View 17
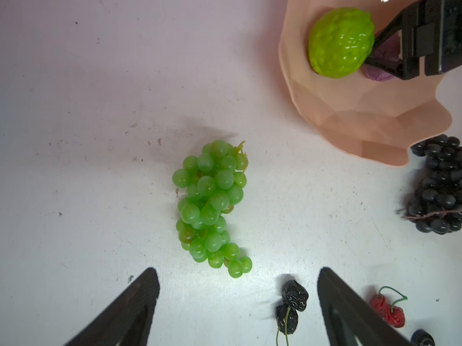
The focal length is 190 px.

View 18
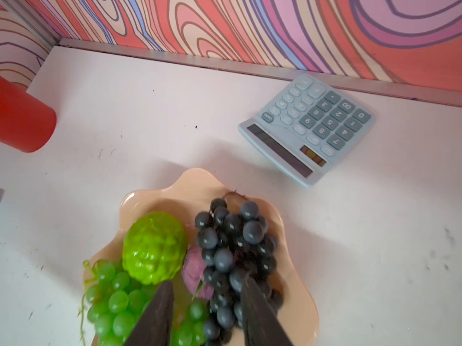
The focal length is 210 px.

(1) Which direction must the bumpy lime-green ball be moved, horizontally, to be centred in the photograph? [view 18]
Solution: Right.
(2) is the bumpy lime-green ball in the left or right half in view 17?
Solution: Right.
